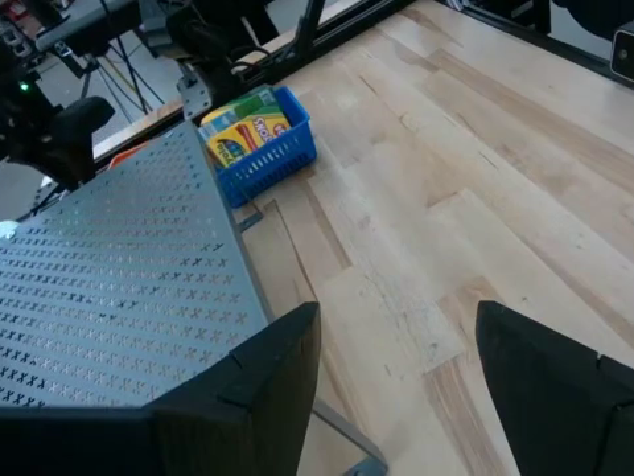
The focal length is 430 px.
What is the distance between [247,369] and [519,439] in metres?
0.055

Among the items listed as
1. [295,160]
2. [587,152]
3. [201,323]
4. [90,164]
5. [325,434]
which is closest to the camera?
[201,323]

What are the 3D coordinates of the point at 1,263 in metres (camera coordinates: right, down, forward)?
(-0.259, 0.022, 0.380)

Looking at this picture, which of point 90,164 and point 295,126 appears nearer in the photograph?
point 295,126

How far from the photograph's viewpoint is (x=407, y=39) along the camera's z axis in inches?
24.62

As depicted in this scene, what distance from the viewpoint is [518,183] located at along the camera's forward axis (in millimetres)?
371

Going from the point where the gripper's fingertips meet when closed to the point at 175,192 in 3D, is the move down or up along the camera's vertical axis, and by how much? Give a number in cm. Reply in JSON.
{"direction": "up", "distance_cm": 5.5}

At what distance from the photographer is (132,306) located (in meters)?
0.273

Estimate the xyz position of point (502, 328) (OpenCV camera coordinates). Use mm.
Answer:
(39, 19, 87)

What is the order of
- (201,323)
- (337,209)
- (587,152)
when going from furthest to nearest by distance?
(337,209), (587,152), (201,323)

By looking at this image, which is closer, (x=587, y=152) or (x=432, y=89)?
(x=587, y=152)

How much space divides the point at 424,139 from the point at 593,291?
24.6 centimetres

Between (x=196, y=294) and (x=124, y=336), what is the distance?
0.048 metres

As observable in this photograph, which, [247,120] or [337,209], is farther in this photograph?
[247,120]

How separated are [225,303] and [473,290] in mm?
193

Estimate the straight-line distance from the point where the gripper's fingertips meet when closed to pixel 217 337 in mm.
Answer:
141

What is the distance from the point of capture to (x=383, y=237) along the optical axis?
40.3 centimetres

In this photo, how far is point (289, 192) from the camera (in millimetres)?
511

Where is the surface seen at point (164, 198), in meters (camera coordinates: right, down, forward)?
(-0.115, -0.030, 0.339)

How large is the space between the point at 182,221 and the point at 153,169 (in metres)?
0.094

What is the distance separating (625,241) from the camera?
294 mm

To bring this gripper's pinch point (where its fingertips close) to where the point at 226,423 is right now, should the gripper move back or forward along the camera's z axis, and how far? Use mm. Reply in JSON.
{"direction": "back", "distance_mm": 56}

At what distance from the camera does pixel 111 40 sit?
1.042m

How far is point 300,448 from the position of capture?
87 mm

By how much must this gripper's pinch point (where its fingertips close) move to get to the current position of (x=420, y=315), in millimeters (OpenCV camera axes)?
(61, 41, 226)

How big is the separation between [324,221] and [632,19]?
365 mm

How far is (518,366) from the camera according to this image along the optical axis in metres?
0.080
